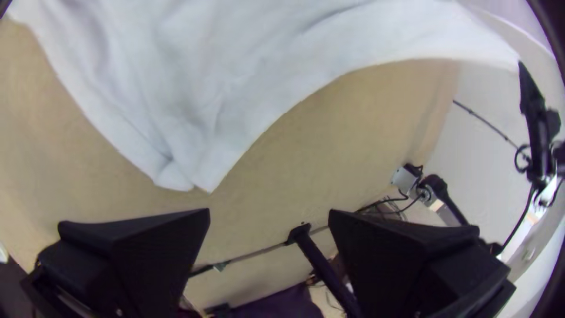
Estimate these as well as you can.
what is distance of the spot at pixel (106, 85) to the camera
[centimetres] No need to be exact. 11 centimetres
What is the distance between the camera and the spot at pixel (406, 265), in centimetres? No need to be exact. 5 centimetres
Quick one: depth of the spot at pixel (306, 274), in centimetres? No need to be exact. 61 centimetres
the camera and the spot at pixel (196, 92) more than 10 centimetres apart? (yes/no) Yes
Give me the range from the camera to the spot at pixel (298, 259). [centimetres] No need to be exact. 48 centimetres
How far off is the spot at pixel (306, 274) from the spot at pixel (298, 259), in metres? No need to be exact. 0.19 metres
